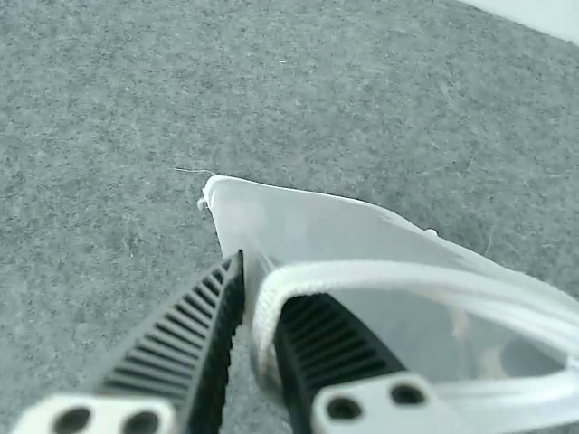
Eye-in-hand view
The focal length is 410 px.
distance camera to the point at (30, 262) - 27.8 centimetres.
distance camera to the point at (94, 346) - 26.4 centimetres.
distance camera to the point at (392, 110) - 34.0 centimetres.
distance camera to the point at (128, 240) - 28.7 centimetres.
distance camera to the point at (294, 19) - 36.7 centimetres.
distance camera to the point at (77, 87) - 32.5 centimetres.
